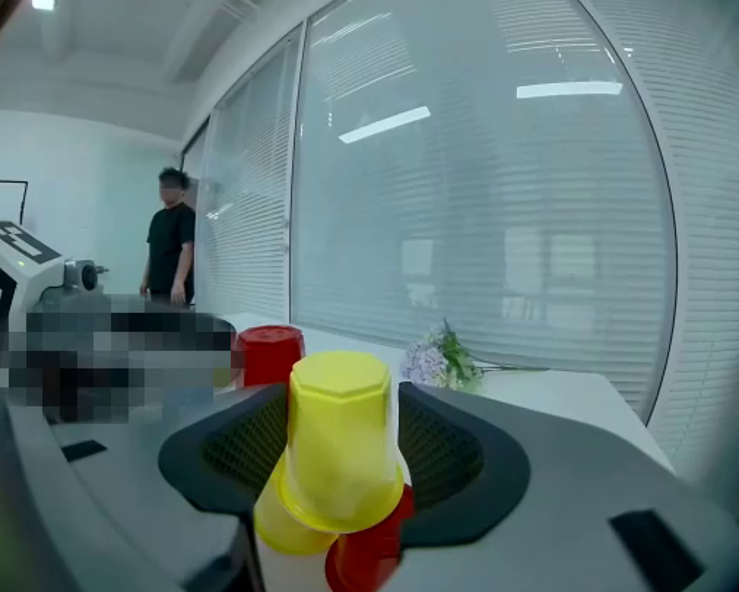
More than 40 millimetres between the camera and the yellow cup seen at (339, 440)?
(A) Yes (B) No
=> (A)
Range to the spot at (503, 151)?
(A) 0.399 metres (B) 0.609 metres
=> (A)
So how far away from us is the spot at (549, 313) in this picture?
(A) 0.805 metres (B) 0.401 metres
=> (B)
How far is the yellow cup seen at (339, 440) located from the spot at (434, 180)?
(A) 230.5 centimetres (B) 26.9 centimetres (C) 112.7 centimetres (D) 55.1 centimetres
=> (D)
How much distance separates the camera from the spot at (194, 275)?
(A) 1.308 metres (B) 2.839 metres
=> (A)
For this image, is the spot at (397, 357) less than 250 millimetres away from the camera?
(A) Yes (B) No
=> (B)
